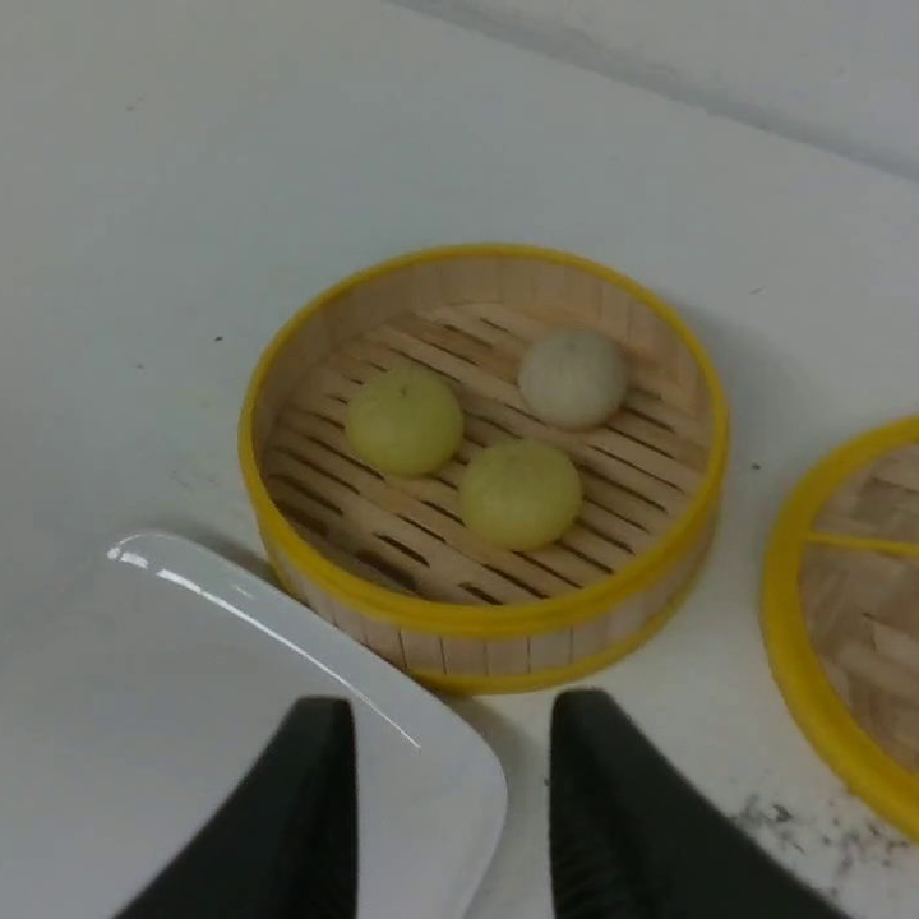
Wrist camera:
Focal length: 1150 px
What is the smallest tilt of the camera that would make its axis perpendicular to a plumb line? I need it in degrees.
51°
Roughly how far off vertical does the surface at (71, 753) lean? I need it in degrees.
88°
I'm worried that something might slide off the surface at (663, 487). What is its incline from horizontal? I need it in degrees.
7°
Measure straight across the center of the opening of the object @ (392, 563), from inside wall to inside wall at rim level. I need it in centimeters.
21.4 cm
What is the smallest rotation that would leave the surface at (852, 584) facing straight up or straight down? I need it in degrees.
15°
